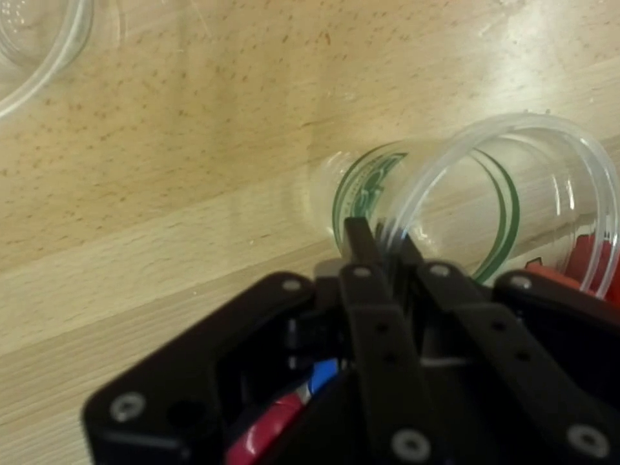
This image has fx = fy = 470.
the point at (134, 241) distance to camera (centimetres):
27.1
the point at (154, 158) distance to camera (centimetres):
26.2
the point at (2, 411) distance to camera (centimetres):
28.3
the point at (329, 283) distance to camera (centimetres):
12.8
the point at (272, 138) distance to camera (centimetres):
26.9
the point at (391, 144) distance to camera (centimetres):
27.2
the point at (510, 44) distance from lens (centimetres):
27.5
